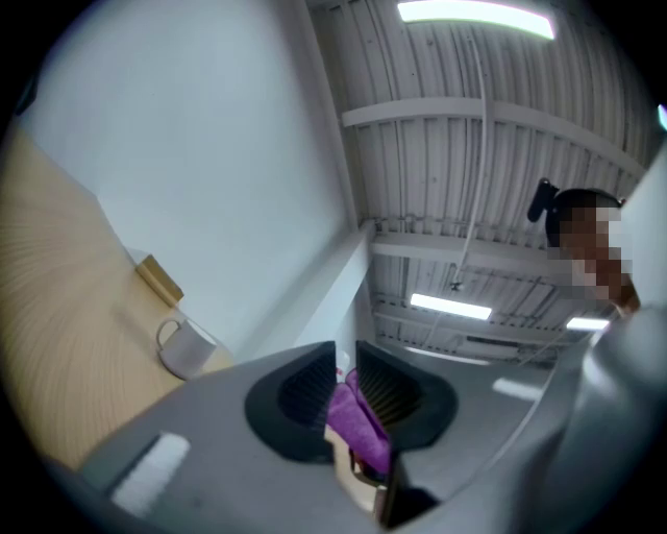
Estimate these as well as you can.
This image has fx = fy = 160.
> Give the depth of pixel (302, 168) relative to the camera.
about 1.154 m
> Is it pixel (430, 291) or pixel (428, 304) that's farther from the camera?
pixel (430, 291)
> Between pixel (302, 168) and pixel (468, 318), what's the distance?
about 3.554 m
